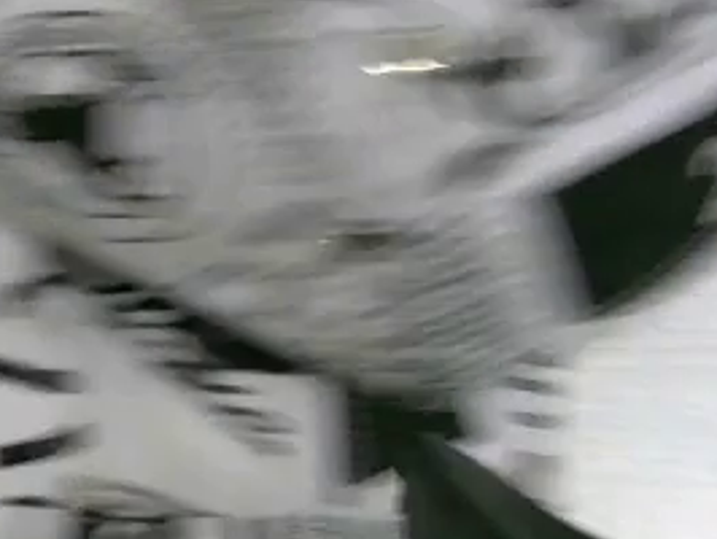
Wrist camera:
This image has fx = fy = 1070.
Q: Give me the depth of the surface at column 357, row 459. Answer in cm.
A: around 24 cm
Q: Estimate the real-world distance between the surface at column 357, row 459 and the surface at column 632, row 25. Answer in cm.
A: around 11 cm
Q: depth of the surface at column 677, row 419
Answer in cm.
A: around 24 cm
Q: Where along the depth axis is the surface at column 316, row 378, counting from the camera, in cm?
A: around 24 cm
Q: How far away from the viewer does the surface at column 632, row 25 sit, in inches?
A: around 9 in
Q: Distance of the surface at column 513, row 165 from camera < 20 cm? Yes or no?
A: no
